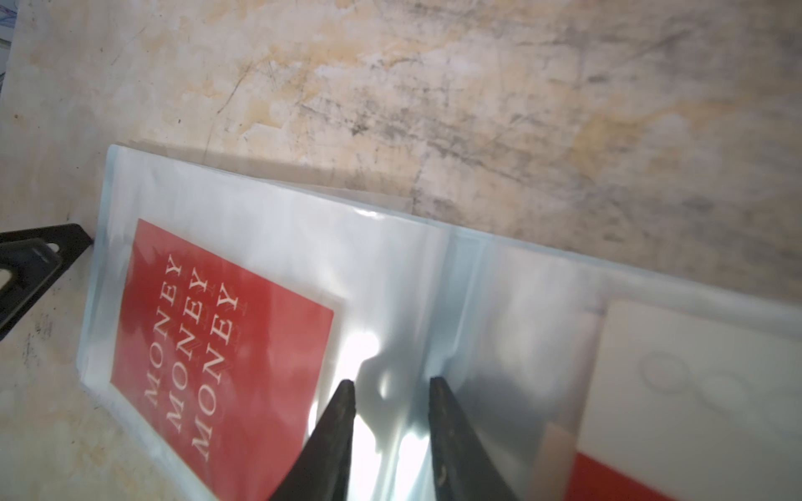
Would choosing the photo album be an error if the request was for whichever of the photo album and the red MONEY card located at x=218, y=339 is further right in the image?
no
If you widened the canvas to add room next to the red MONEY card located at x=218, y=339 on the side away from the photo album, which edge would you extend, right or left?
left
